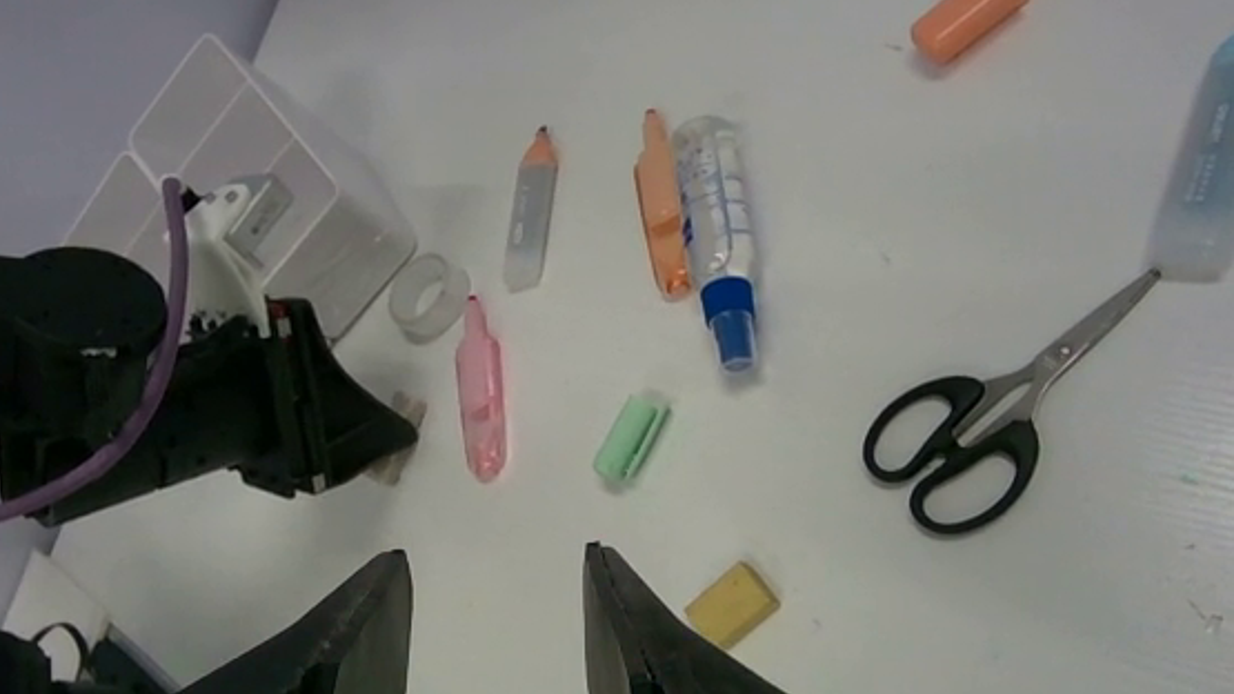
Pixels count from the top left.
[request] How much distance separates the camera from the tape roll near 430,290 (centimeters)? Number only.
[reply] 55
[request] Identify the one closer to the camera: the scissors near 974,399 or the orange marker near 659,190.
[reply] scissors
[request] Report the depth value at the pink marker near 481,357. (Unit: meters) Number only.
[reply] 0.49
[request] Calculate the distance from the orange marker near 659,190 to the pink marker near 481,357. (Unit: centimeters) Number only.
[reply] 13
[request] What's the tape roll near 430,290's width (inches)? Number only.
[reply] 2
